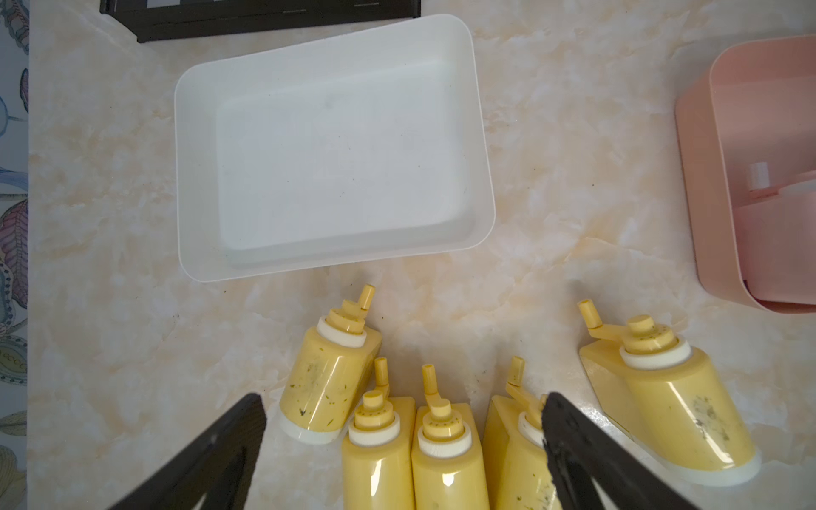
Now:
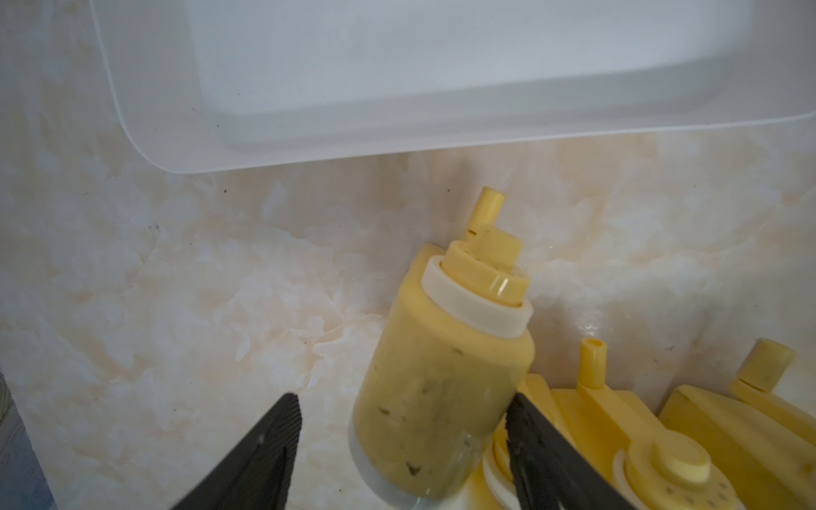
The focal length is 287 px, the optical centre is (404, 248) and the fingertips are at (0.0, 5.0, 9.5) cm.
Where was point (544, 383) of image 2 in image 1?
[412, 401]
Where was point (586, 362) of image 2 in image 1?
[425, 379]
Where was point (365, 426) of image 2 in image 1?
[281, 398]
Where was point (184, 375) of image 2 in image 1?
[174, 426]
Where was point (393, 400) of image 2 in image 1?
[296, 379]
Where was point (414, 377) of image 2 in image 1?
[304, 364]
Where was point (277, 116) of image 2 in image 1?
[259, 249]
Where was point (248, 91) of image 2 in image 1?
[245, 237]
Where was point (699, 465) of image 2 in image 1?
[443, 406]
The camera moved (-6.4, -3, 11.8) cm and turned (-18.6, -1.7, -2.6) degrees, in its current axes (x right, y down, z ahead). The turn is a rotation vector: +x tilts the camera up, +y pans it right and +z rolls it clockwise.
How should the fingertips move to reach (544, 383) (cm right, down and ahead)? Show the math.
Match in image 1: (412, 401)
Lens distortion: small
Corrected for the turn = (412, 401) rotated by (18.6, 1.7, 2.6) degrees = (415, 296)
Parallax in x = 415 − 544 = -129 px
Pixels from centre = 415 − 404 = 11 px
Depth = (focal length × move right − pixels from centre × move ahead) ÷ parallax = (287 × (-6.4) − 11 × 11.8) ÷ (-129) = (-1836.8 − 129.8) ÷ (-129) = -1966.6 ÷ (-129) = 15.2 cm
Right of the camera ≈ 7.5 cm
Down from the camera ≈ 6.8 cm
Offset = (right, down, depth) − fingertips = (7.5, 6.8, 15.2) − (0.0, 5.0, 9.5) = (7.5, 1.8, 5.7) cm
Is that point where the fingertips would close? no
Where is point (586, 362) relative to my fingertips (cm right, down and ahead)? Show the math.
Match in image 1: (425, 379)
Lens distortion: small
Corrected for the turn = (425, 379) rotated by (18.6, 1.7, 2.6) degrees = (428, 279)
Parallax in x = 428 − 586 = -158 px
Pixels from centre = 428 − 404 = 24 px
Depth = (focal length × move right − pixels from centre × move ahead) ÷ parallax = (287 × (-6.4) − 24 × 11.8) ÷ (-158) = (-1836.8 − 283.2) ÷ (-158) = -2120 ÷ (-158) = 13.4 cm
Right of the camera ≈ 8.5 cm
Down from the camera ≈ 5.0 cm
Offset = (right, down, depth) − fingertips = (8.5, 5.0, 13.4) − (0.0, 5.0, 9.5) = (8.5, 0.0, 3.9) cm
Is that point where the fingertips would close? no
